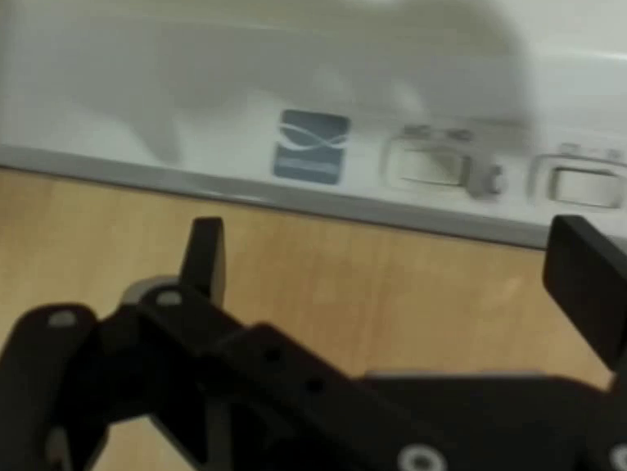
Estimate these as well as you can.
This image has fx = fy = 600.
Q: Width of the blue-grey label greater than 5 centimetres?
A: no
